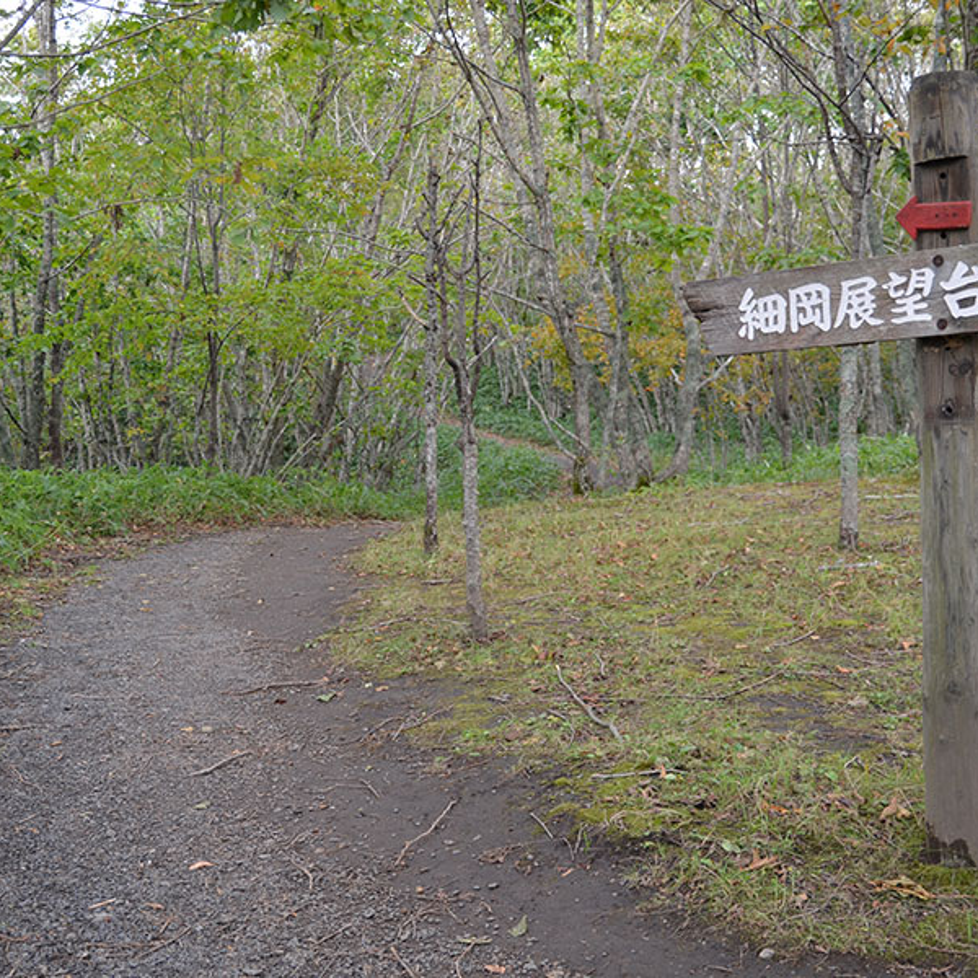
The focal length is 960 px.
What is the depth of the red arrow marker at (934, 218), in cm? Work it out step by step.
Opposite edges: (896, 217), (972, 217)
Actual span across the line of sight ≈ 23.4 cm
Span in pixels = 972 - 896 = 76 px
Distance = focal length × actual span / span in pixels = 960 × 23.4 / 76 = 295.6 cm
